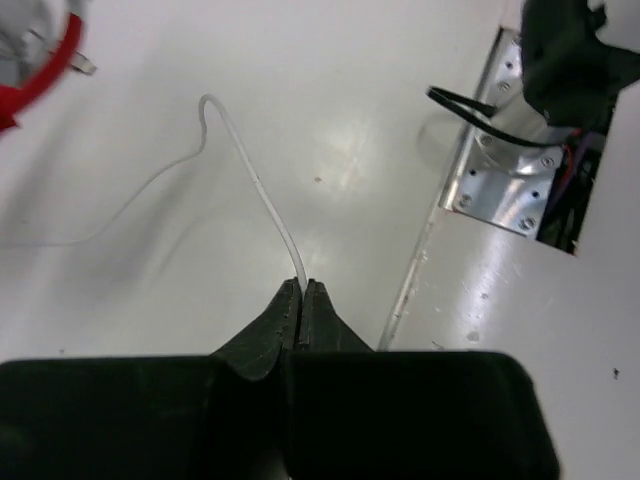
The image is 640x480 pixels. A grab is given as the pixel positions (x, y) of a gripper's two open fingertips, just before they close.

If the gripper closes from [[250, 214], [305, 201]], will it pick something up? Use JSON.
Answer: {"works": false, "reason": "slips"}

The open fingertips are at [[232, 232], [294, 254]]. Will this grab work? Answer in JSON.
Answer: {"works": false, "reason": "finger_hits_object"}

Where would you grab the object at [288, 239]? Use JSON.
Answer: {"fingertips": [[286, 274], [307, 237]]}

